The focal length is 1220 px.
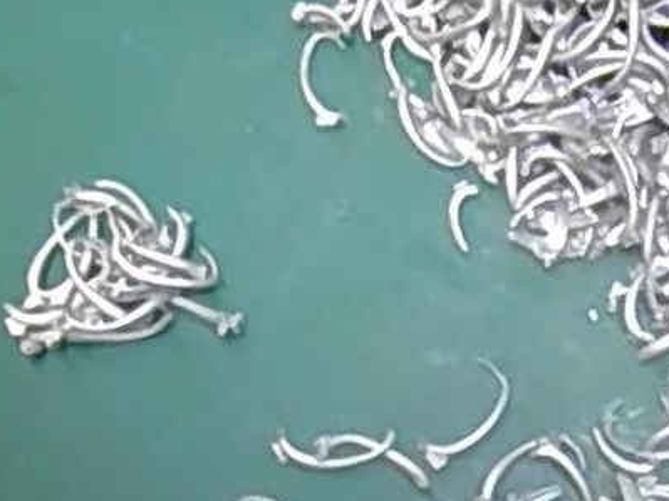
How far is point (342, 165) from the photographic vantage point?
1.156ft

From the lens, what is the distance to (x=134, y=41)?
37.0 cm

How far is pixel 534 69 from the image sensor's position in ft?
1.129

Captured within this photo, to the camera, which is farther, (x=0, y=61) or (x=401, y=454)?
(x=0, y=61)

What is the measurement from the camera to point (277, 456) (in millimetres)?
317

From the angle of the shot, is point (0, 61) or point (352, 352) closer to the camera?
point (352, 352)

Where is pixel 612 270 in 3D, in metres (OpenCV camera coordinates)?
(0.076, 0.006, 0.330)

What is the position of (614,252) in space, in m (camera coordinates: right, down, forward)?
(0.077, 0.000, 0.331)

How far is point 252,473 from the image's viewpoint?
1.039 feet

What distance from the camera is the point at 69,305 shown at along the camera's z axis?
33.2 centimetres

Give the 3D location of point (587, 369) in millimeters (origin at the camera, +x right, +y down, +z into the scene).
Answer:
(68, 32, 323)

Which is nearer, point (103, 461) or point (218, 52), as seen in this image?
point (103, 461)

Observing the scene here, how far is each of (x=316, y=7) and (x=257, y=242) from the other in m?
0.076

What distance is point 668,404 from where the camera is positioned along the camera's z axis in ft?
1.040

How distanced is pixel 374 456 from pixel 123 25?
153 mm

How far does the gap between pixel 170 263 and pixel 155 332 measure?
0.74 inches

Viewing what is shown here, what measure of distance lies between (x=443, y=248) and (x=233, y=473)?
83 mm

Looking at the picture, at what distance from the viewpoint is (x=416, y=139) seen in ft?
1.153

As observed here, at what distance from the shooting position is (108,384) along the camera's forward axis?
33.0 centimetres

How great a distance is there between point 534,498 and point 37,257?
147 mm
